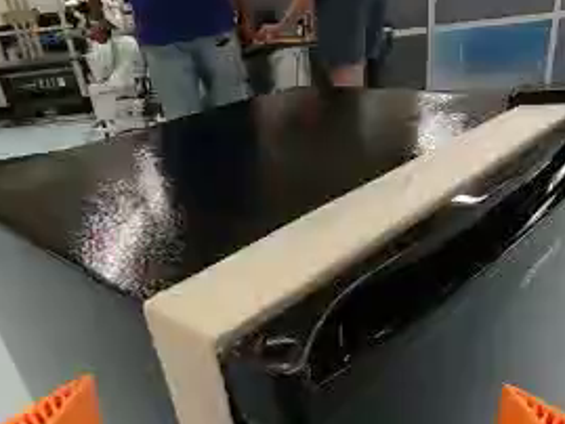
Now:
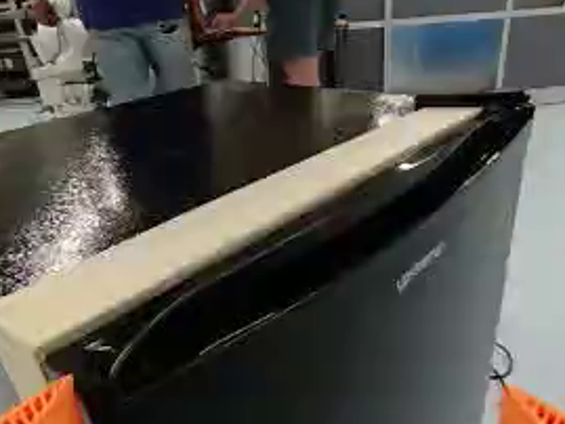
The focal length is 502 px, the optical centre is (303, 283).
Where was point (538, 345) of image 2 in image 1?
out of view
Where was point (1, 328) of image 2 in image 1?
[168, 321]
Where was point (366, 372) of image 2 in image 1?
[487, 372]
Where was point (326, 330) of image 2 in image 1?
[462, 326]
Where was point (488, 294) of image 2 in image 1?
out of view
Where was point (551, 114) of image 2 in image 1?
out of view
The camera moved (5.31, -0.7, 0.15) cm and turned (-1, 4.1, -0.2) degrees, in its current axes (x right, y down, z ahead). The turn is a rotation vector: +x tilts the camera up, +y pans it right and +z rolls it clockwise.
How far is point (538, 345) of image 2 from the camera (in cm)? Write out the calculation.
Same point in image 1: out of view, so can't triangulate
Depth ≈ 138.4 cm
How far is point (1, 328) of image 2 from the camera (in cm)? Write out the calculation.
Same point in image 1: (168, 321)
Lens distortion: small
With the camera's turn undone = (168, 321) rotated by (1, -4.1, 0.2) degrees = (129, 312)
Disparity in x = 129 − 1 = 128 px
Pixels from centre = 129 − 303 = -174 px
Depth = (focal length × move right − pixels from centre × move ahead) / disparity = (502 × 5.31 − (-174) × 0.15) / 128 = (2665.62 − (-26.1)) / 128 = 2691.72 / 128 = 21.0 cm
